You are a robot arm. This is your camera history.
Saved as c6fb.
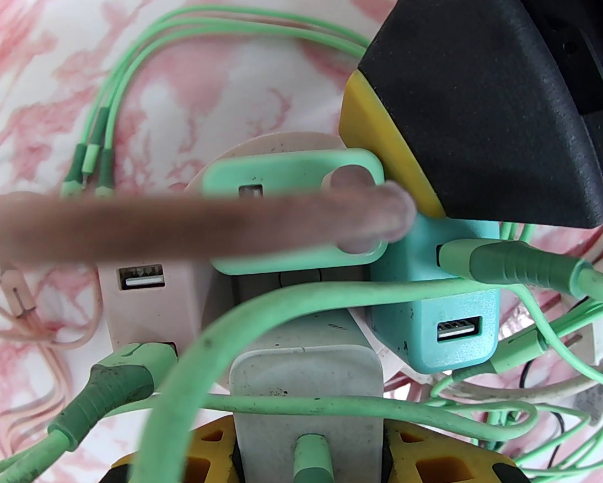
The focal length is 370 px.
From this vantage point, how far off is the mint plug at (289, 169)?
7.9 cm

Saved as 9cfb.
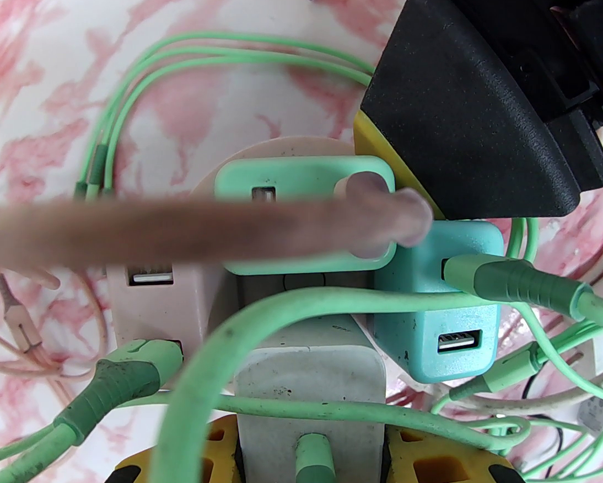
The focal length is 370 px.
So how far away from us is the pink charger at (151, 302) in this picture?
8.0 cm

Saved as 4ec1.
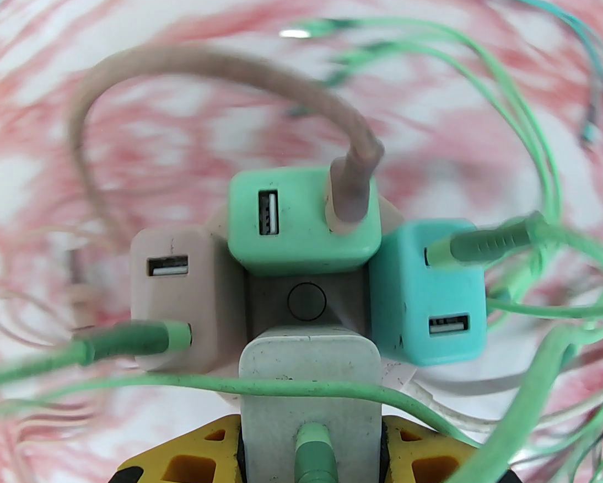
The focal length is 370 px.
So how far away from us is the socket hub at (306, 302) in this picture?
10.8 cm

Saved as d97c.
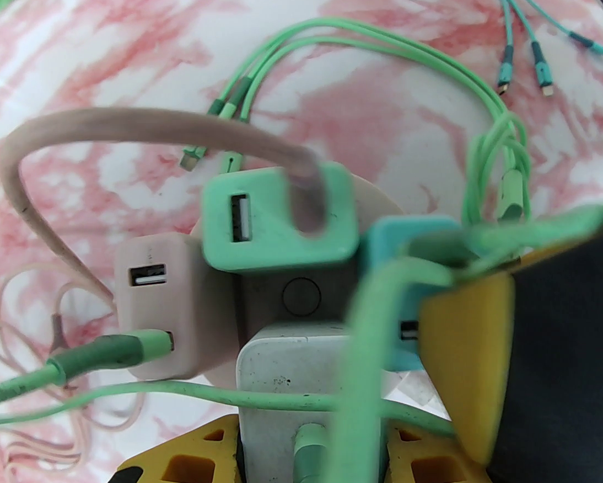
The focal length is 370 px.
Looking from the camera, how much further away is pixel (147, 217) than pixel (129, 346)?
10.2 cm

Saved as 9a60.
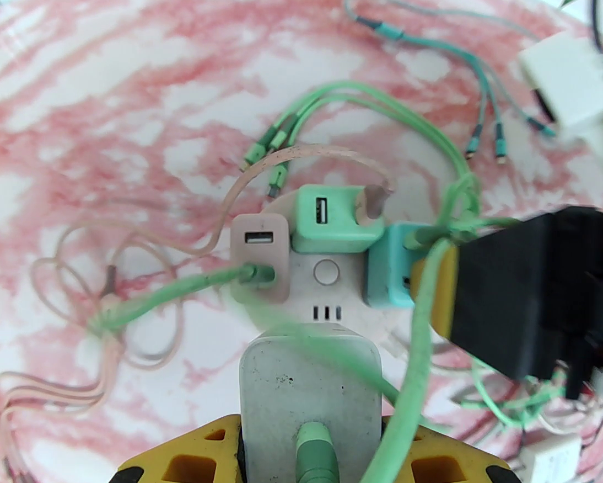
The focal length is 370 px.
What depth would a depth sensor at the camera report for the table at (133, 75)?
25.3 cm

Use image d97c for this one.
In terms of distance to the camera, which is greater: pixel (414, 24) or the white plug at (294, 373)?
pixel (414, 24)

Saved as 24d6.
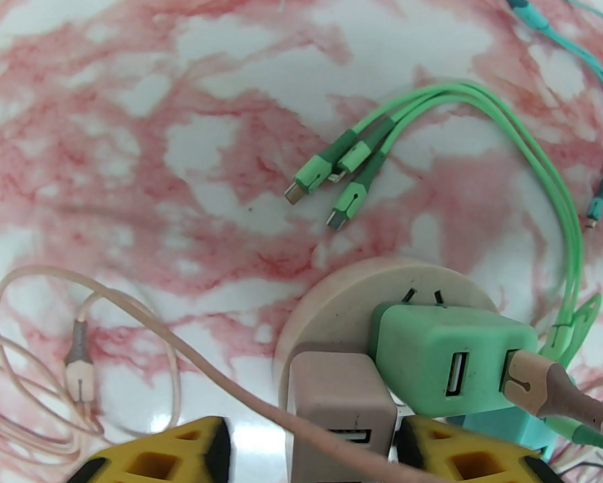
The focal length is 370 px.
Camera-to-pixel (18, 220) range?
13.8 cm

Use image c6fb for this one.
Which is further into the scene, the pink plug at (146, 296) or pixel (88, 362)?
pixel (88, 362)

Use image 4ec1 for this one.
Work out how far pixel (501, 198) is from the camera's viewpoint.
16.9 cm

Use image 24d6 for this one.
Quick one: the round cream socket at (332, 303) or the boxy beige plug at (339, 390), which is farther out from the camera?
the round cream socket

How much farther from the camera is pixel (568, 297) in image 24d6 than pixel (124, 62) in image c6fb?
2.2 cm

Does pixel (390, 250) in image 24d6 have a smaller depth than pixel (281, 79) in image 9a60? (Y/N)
Y

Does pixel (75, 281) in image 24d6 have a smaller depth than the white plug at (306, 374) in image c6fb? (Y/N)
N

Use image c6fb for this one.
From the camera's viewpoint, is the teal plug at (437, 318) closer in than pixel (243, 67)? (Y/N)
Y

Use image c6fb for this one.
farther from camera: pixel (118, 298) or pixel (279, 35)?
pixel (279, 35)

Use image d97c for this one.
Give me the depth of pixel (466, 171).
16.5 cm

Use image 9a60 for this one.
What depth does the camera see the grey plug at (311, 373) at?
7.5 cm

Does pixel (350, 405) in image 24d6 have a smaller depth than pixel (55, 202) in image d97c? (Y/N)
Y

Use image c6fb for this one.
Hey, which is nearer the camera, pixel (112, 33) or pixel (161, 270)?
pixel (161, 270)

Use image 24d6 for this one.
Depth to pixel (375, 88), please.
15.4 cm

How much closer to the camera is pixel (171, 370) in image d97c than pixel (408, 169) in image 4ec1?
8.4 cm

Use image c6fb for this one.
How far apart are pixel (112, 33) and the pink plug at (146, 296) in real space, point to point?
14.9 cm

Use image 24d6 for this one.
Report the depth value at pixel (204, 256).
15.0 cm

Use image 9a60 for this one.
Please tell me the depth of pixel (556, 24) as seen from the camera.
33.0 cm

